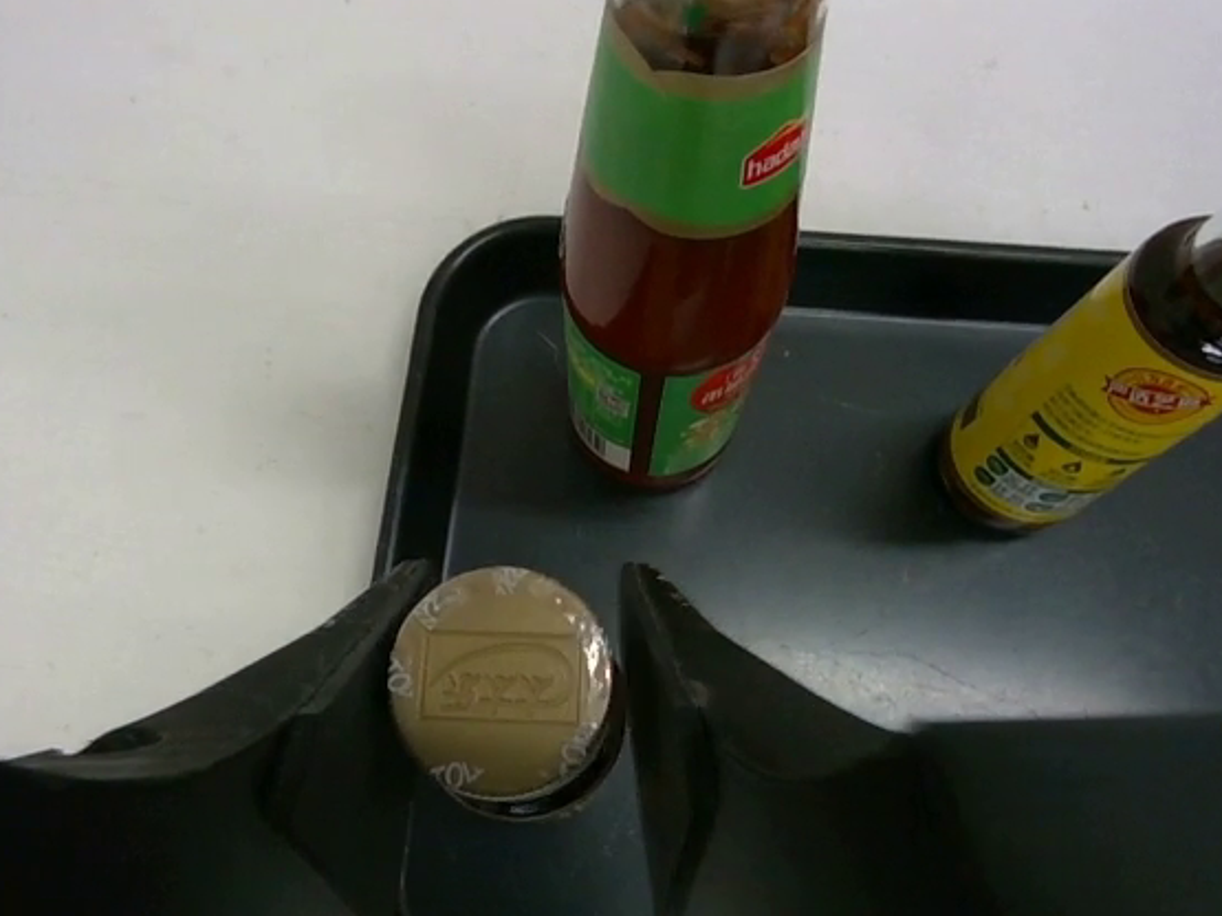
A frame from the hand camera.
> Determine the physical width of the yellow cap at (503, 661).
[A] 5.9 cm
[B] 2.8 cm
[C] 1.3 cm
[B]
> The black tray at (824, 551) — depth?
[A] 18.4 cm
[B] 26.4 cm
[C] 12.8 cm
[B]
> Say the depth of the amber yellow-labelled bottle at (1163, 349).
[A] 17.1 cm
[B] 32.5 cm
[A]
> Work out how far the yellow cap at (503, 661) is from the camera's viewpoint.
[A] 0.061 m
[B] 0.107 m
[B]
